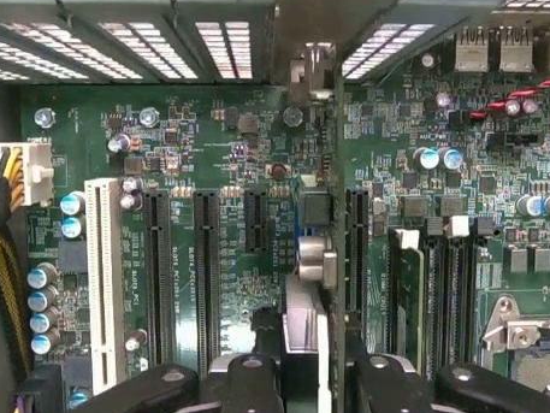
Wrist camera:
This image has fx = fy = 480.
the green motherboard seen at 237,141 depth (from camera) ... 0.194 metres
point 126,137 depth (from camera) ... 0.192 metres
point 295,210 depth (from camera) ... 0.198 metres
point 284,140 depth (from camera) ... 0.195 metres
